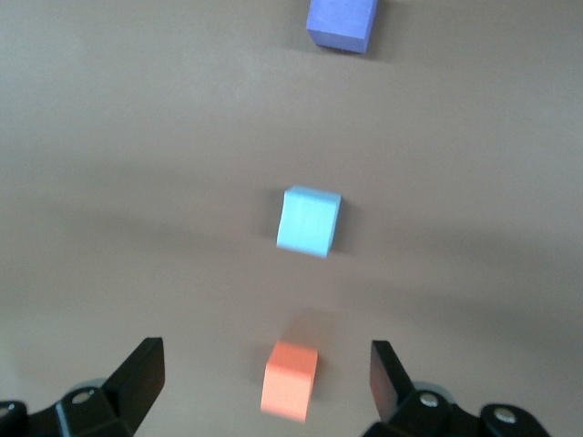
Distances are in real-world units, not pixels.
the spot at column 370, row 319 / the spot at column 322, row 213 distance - 17.5 cm
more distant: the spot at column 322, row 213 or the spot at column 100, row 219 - the spot at column 100, row 219
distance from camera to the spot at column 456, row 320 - 44.4 cm
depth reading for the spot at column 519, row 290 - 42.0 cm
